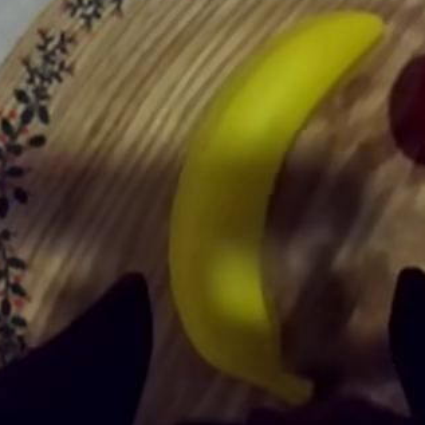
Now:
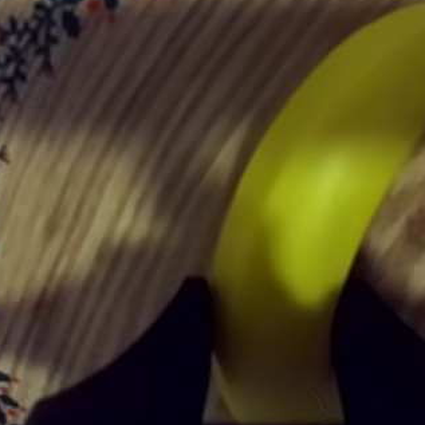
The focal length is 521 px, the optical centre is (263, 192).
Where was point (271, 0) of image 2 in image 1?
out of view
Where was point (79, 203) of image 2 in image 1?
[120, 113]
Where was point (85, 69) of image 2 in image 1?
[141, 18]
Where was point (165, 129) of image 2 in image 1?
[192, 64]
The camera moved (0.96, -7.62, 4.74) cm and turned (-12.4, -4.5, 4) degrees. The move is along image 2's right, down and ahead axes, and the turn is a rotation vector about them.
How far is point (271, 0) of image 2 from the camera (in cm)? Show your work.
In image 1: out of view, so can't triangulate
Depth by eye: about 13.6 cm
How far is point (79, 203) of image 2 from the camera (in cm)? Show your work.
In image 1: (120, 113)
Lens distortion: too large to triangulate
Depth by eye: about 15.2 cm
